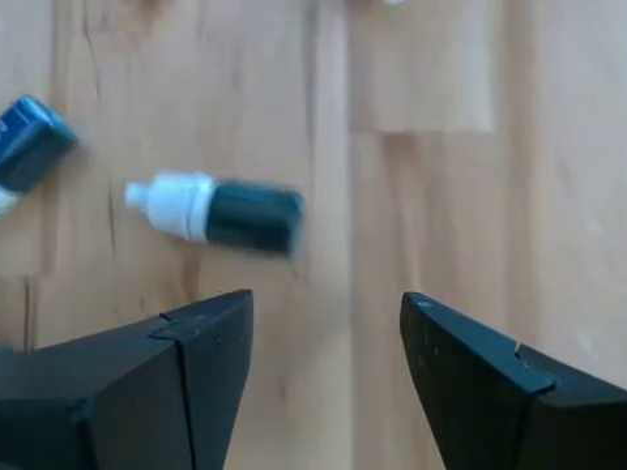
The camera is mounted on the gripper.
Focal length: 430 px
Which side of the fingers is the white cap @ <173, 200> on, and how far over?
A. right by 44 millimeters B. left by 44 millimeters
B
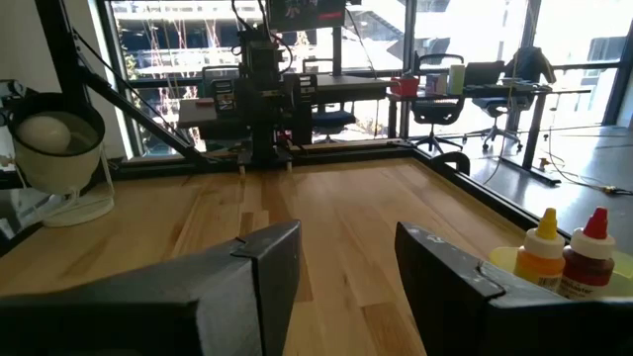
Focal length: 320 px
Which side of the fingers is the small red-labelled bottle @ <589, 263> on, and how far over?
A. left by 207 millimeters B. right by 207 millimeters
B
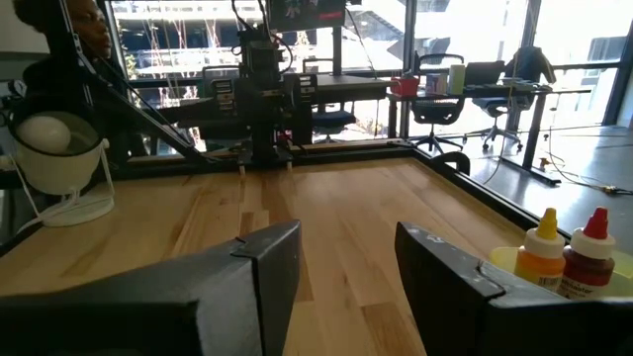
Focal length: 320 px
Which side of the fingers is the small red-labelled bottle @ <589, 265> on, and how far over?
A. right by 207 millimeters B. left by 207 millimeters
A
